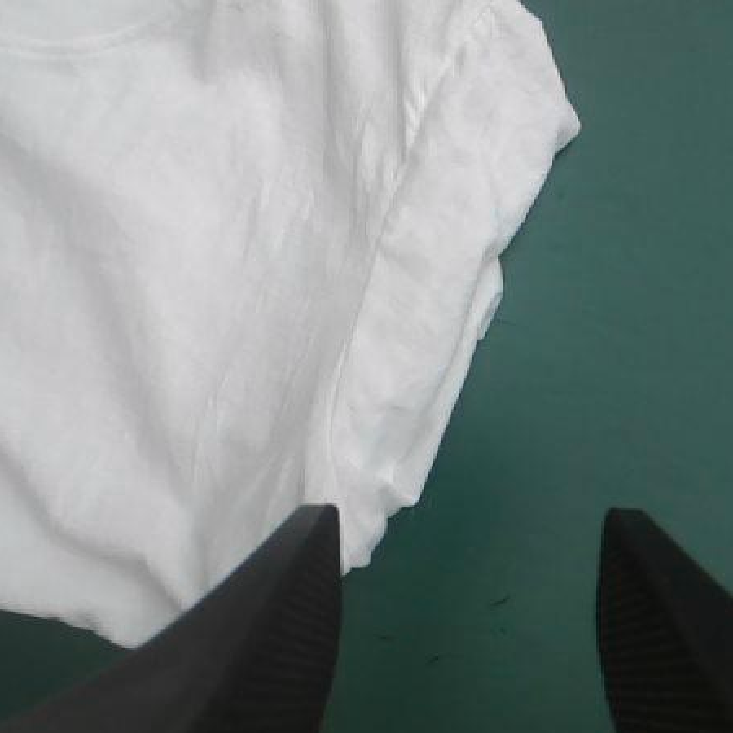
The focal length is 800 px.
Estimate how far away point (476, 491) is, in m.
0.302
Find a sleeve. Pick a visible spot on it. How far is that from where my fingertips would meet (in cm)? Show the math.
Where the fingertips would meet: at (471, 565), depth ≈ 12.2 cm
Sleeve: at (494, 121), depth ≈ 28.7 cm
Forward = object depth - fingertip depth = 28.7 - 12.2 = 16.5 cm
Right of the fingertips ≈ 1.0 cm
Down from the fingertips ≈ -11.5 cm
Straight-line distance = sqrt(forward^2 + right^2 + down^2) = sqrt(16.5^2 + 1.0^2 + (-11.5)^2) = 20.1 cm
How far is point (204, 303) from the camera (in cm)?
29.4
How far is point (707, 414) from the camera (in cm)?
30.9
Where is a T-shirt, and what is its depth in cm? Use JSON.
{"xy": [230, 215], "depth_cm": 29.7}
